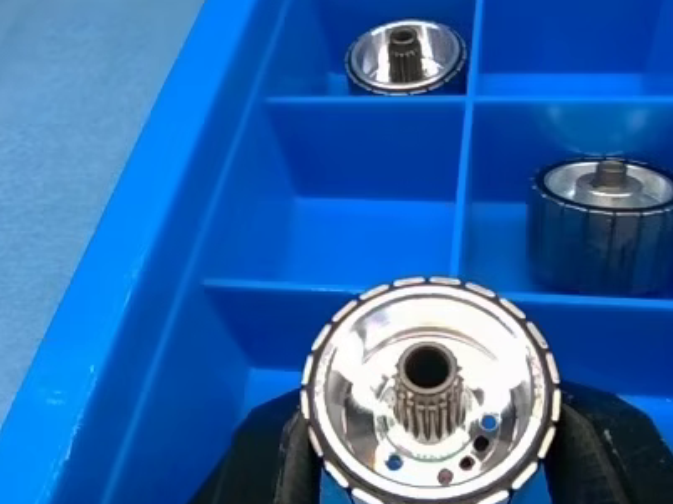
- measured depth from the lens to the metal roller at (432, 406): 8.8 centimetres.
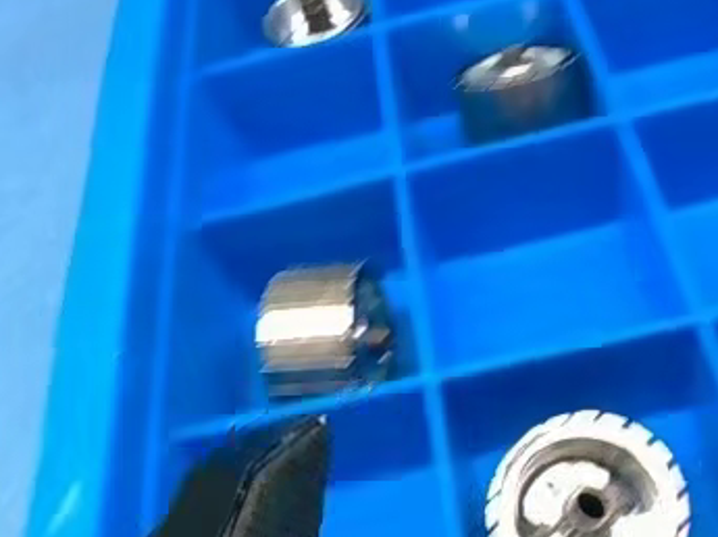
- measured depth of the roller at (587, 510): 14.4 centimetres.
